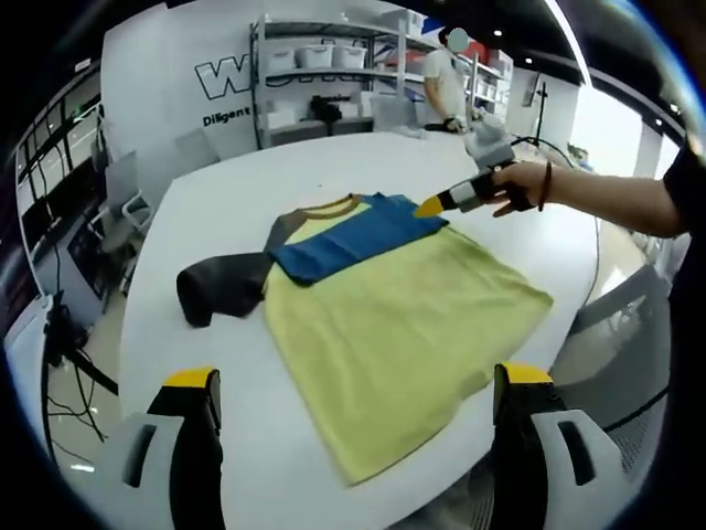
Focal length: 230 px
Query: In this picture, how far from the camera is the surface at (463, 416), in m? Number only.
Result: 0.178
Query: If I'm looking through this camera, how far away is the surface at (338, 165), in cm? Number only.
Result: 69.2
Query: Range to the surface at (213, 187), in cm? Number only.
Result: 60.6
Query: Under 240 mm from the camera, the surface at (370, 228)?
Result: No.
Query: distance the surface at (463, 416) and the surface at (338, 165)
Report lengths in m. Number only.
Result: 0.712
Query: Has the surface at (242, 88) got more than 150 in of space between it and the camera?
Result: No.
